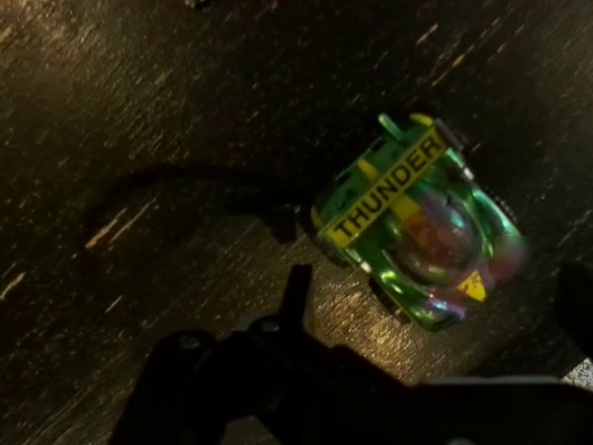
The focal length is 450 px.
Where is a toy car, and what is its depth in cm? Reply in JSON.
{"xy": [410, 216], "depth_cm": 14.1}
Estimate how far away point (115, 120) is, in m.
0.169
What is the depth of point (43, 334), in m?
0.185
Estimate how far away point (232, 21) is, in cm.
16.6
